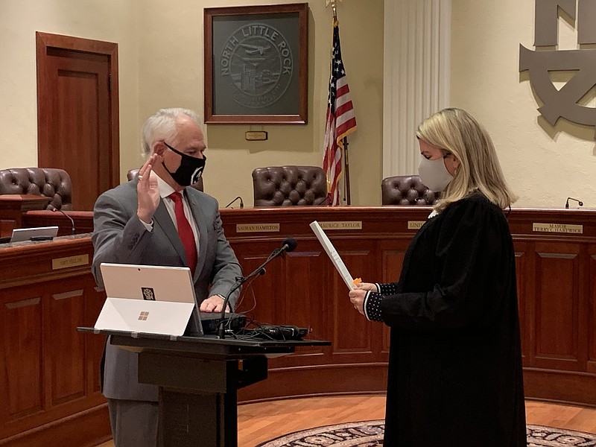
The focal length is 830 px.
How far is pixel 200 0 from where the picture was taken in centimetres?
853

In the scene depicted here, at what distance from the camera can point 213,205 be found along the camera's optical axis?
2.75 metres

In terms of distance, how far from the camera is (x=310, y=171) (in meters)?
6.54

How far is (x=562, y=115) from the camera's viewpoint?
23.0 feet

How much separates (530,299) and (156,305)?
344 centimetres

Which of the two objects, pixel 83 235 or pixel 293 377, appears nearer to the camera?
pixel 83 235

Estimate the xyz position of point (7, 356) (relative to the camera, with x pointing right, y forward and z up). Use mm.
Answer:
(-1243, 3572, -570)

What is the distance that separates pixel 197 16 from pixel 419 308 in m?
6.76

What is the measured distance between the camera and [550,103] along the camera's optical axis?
279 inches

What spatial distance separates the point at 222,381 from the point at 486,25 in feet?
19.6

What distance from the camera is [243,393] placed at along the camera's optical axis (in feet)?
16.5

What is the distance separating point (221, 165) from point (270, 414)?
4127mm

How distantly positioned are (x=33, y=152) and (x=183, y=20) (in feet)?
7.18

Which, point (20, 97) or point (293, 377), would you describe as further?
point (20, 97)

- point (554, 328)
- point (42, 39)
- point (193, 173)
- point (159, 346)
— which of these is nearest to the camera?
point (159, 346)

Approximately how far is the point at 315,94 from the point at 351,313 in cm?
357

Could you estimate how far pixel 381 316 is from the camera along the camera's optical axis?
2477 millimetres

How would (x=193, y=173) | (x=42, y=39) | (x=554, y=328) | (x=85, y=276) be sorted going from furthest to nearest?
(x=42, y=39), (x=554, y=328), (x=85, y=276), (x=193, y=173)

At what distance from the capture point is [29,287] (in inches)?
146

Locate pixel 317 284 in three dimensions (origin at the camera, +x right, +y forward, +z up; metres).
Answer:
(0.12, 5.10, -0.38)

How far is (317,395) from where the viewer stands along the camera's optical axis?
16.9 feet

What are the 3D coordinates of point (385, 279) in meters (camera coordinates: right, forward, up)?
(0.54, 5.14, -0.34)

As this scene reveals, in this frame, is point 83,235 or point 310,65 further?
point 310,65
